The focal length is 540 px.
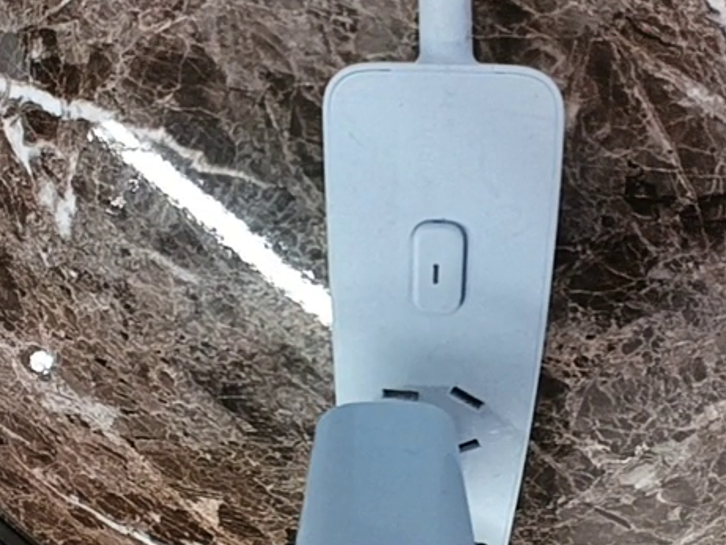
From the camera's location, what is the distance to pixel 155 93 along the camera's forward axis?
0.129m

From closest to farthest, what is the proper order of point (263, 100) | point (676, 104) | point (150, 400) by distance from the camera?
point (676, 104) → point (263, 100) → point (150, 400)

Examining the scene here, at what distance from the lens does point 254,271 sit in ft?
0.466

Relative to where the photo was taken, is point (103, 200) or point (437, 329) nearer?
point (437, 329)

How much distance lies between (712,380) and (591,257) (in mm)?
53

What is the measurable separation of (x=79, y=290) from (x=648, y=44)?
0.174m

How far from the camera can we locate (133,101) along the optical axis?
0.431ft

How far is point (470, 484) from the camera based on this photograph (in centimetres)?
11.9

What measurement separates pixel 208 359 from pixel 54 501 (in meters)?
0.138

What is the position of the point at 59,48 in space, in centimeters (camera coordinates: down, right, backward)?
(-6.5, -8.7, -13.0)

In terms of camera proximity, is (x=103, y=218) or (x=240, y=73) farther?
(x=103, y=218)

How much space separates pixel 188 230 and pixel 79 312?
56mm

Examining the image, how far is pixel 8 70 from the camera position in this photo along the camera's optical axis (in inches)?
5.32

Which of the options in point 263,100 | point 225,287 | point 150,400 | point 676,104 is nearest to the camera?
point 676,104

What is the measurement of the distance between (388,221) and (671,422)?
0.104 meters

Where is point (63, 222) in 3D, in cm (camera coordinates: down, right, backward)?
(-1.6, -9.3, -15.0)

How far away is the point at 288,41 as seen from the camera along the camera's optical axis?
118 mm

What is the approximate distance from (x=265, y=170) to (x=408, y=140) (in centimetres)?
4.9

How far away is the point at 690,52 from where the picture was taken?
0.326 ft

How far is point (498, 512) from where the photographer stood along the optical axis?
0.121 m

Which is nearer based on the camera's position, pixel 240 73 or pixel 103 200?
pixel 240 73

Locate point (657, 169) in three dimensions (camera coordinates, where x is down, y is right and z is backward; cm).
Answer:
(-2.4, 6.8, -11.1)

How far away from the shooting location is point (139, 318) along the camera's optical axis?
0.156m
